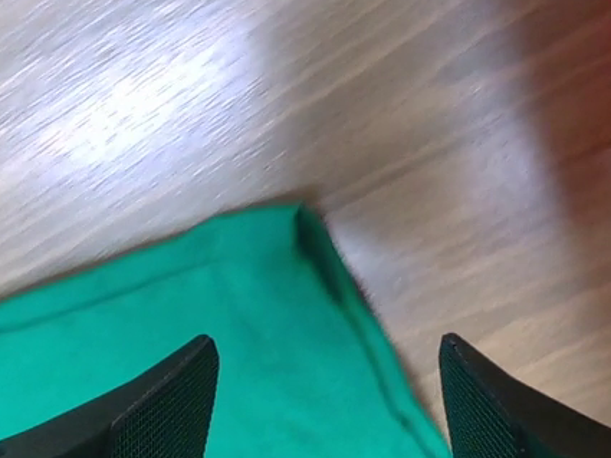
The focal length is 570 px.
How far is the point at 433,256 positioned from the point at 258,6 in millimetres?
83

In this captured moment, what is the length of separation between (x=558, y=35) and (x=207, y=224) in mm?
107

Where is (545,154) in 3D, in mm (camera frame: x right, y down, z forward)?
(65, -20, 149)

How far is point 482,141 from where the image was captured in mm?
150

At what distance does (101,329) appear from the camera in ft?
0.63

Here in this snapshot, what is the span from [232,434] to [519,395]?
0.14m

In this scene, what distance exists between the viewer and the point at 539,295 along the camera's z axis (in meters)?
0.17

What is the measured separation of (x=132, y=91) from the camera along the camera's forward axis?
156mm

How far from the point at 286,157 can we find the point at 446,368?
0.07 metres

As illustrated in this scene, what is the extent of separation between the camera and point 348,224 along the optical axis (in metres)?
0.17

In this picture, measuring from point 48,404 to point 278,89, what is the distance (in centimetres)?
14.5

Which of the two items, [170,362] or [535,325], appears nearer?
[170,362]

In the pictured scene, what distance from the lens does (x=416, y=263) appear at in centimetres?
16.7

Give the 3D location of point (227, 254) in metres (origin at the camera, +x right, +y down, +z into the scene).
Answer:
(-0.023, 0.008, 0.173)

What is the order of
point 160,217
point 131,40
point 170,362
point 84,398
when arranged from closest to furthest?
1. point 170,362
2. point 131,40
3. point 160,217
4. point 84,398

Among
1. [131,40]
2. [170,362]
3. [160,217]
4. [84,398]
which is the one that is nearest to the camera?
[170,362]

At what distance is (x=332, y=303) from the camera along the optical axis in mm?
176

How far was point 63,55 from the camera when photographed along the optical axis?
15.4 centimetres

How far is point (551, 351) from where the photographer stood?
0.17 m

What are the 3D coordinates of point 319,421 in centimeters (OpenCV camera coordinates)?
(0.5, 6.9, 19.7)

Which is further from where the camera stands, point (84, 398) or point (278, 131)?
point (84, 398)

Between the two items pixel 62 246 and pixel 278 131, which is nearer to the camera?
pixel 278 131

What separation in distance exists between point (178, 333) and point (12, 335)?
58 millimetres
